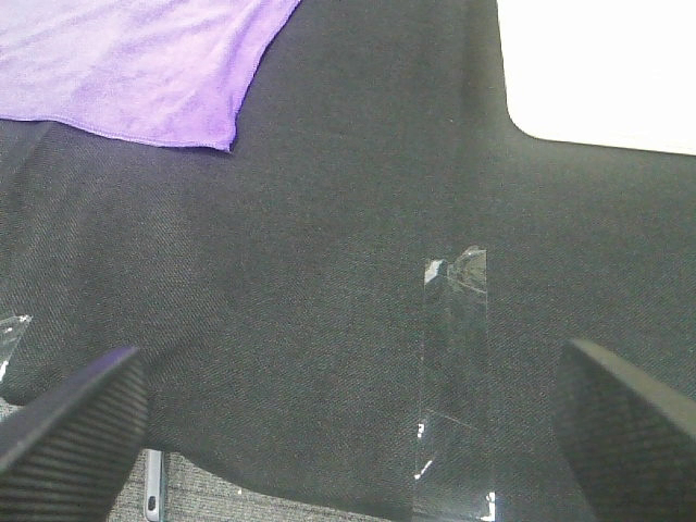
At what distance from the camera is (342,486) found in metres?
0.322

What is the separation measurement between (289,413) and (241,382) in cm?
3.7

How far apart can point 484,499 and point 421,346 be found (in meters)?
0.098

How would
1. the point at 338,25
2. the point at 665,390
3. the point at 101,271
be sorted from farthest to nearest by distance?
the point at 338,25 → the point at 101,271 → the point at 665,390

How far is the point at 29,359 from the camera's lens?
0.349 metres

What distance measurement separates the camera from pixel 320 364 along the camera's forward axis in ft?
1.176

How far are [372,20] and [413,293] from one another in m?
0.320

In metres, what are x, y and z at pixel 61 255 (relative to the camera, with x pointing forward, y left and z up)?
(0.392, 0.205, -0.009)

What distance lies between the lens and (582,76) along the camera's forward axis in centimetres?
52.8

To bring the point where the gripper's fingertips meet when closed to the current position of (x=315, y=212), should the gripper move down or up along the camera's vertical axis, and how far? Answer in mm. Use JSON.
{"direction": "up", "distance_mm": 55}

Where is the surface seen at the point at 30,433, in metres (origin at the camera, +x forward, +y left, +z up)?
(0.082, 0.047, -0.028)

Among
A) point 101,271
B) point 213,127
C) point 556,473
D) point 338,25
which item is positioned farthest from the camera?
point 338,25

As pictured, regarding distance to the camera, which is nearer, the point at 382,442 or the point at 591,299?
the point at 382,442

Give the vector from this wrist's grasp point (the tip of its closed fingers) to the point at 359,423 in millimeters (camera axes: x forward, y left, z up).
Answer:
(219, -7, -81)

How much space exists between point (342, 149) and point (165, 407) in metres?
0.246

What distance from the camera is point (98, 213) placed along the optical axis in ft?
1.358

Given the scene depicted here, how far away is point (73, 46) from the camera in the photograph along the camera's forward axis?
50.7 centimetres

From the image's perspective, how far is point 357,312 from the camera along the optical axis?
14.97 inches

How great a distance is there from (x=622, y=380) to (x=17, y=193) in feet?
1.461

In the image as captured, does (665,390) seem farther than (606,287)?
No

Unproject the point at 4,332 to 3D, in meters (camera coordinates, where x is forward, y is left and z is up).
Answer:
(0.358, 0.224, -0.059)

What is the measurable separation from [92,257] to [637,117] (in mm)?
477

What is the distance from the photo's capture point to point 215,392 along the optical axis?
34.5cm

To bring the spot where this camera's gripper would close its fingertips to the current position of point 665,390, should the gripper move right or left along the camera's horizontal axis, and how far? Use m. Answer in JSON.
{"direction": "right", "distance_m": 0.054}

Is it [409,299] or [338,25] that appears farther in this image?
[338,25]

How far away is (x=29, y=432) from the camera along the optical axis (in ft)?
0.269

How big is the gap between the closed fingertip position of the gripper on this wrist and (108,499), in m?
0.051
